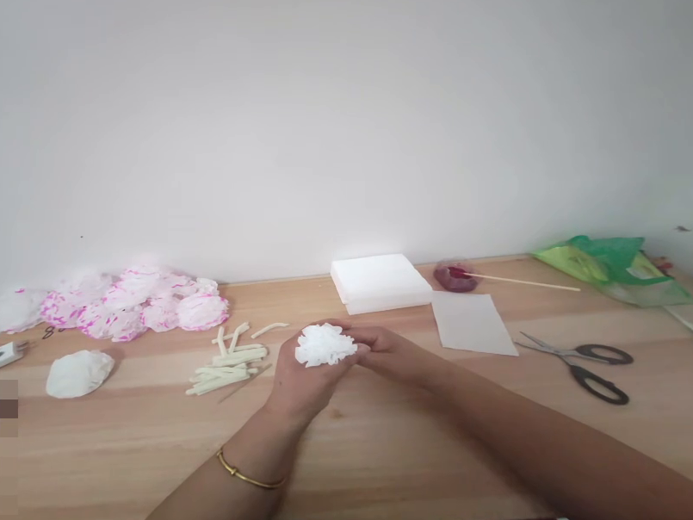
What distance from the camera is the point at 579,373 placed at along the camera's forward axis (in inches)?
17.52

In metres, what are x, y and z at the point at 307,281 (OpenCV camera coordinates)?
(-0.079, 0.055, 0.541)

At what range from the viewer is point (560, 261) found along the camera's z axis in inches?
23.50

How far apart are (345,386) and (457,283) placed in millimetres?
287

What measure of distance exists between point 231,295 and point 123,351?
21.2 centimetres

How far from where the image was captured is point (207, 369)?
371 mm

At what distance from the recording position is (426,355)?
338mm

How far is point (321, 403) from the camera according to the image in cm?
28.1

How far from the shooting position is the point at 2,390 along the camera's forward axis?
13.11 inches

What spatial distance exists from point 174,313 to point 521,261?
2.127 ft

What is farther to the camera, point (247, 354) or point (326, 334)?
point (247, 354)

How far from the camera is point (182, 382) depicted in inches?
14.22

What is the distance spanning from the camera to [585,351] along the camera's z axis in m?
0.469

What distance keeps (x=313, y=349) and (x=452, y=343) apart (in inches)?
9.94

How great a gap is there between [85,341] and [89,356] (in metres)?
0.117

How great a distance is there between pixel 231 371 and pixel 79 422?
22.3cm

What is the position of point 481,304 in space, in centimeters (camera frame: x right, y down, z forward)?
(20.9, 9.4, 52.5)

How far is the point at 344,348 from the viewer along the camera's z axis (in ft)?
0.921

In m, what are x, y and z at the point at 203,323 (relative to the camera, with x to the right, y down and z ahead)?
(-0.233, 0.139, 0.416)

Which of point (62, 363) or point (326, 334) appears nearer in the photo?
point (326, 334)
